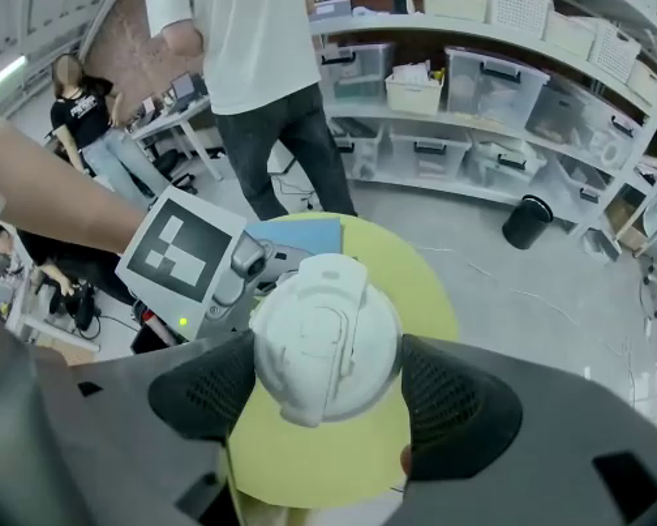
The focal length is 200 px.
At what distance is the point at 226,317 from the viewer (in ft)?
0.49

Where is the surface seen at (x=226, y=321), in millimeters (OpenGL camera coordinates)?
(-82, -49, -149)

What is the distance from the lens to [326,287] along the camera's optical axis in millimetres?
93

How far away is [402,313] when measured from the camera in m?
0.29

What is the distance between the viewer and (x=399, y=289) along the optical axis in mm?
306

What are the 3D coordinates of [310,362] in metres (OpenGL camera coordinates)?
(-0.008, -0.044, -0.083)

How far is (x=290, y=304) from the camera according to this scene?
94 millimetres

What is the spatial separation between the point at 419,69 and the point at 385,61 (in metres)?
0.16

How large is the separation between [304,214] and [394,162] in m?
0.90

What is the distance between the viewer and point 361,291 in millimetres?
94

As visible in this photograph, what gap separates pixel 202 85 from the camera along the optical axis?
1191 millimetres

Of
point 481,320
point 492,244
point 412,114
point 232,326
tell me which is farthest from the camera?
point 492,244

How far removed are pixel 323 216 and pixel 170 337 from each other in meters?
0.33

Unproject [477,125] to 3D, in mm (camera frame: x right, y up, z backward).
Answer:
(671, 590, -624)

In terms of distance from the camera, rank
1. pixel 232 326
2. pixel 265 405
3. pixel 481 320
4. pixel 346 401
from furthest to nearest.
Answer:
pixel 481 320, pixel 265 405, pixel 232 326, pixel 346 401

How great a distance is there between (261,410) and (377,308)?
261mm

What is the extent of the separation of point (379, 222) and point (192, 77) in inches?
80.20

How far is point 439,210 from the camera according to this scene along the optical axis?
1.13 meters

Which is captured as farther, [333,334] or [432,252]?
[432,252]

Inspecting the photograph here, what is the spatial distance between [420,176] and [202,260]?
1238 millimetres

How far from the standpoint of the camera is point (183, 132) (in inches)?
77.16

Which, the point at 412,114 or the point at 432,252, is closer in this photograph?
the point at 412,114

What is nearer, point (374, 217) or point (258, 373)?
point (258, 373)
